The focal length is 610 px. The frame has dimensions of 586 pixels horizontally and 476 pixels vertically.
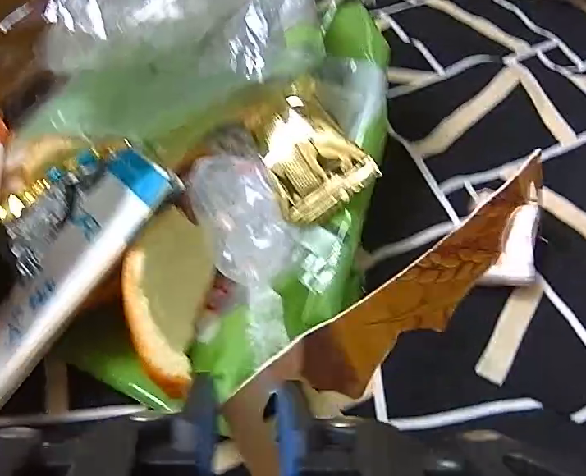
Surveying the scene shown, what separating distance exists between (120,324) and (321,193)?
89 millimetres

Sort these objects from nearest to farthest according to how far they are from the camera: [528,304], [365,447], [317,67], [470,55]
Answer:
[365,447]
[528,304]
[317,67]
[470,55]

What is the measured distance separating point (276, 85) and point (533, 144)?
11.8 centimetres

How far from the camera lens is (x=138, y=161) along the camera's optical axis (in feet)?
0.76

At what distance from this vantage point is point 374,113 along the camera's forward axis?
8.96 inches

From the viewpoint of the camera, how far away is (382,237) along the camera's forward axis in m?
0.24

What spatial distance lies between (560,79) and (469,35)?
5.8cm

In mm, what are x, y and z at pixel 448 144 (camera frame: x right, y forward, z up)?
(70, 266, 42)

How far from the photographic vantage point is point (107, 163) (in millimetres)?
231

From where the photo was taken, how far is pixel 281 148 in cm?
21.9

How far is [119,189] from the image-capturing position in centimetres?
22.4

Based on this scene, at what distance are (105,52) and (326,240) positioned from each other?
0.11m

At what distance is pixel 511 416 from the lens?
18.4 centimetres

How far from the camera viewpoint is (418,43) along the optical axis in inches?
12.50

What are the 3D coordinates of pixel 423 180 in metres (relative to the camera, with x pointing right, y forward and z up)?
(0.055, 0.255, 0.024)

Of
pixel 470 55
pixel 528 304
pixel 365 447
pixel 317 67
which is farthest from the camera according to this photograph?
pixel 470 55

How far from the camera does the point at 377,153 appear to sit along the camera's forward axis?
223mm

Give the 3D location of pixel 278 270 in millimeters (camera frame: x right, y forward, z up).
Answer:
(-5, 201, -11)

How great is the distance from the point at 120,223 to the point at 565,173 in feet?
0.60

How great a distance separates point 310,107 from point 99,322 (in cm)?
11.5

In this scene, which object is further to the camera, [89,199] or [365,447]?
[89,199]

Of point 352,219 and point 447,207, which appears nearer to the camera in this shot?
point 352,219

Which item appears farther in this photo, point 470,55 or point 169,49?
point 470,55
